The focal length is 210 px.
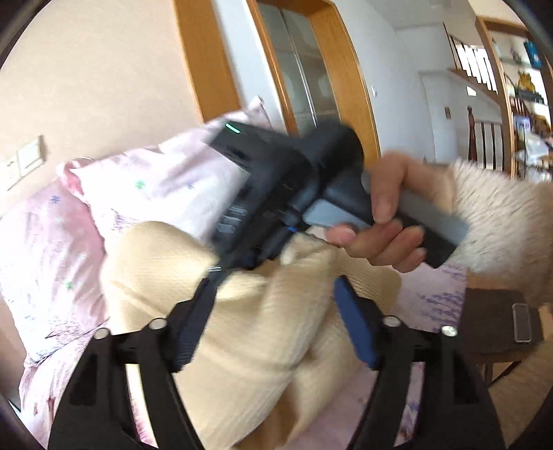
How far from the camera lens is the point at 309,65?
1229 millimetres

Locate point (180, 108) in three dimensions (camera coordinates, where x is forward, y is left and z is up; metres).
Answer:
(0.560, 0.298, 0.367)

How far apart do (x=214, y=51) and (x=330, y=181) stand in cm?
79.1

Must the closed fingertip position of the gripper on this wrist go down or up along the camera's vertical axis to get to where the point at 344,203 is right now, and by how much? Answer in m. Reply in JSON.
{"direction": "up", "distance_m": 0.048}

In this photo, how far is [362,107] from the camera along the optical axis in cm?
129.2

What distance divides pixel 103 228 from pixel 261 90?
72.9cm

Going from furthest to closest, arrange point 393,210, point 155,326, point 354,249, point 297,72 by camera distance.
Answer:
point 297,72 → point 354,249 → point 393,210 → point 155,326

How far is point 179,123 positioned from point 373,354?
27.82 inches

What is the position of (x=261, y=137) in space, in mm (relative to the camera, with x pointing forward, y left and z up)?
(140, 9, 60)

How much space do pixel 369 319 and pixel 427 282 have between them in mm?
226

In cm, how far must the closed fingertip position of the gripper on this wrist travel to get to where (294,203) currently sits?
5.3

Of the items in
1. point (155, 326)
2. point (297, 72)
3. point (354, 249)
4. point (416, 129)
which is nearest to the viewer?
point (155, 326)

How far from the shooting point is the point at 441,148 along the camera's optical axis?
2396mm

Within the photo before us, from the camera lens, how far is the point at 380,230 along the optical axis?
12.3 cm

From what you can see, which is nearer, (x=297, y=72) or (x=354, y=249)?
(x=354, y=249)

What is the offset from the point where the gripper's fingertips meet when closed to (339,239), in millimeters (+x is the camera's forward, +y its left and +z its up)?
(7, -44, 25)

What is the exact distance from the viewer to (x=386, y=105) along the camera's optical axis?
152.7 cm

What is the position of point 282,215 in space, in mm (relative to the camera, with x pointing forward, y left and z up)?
(148, -5, 6)

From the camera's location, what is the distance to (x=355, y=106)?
51.79 inches

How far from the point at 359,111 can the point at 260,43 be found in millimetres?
934

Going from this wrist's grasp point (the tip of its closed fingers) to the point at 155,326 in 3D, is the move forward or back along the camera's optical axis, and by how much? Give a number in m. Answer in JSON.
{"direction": "back", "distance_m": 0.060}

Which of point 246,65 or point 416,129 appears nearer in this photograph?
point 246,65

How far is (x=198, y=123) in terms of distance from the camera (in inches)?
23.93

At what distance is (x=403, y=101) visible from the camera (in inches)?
69.82

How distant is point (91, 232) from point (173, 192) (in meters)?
0.252

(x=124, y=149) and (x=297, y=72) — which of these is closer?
(x=124, y=149)

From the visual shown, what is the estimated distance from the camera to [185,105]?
0.566 meters
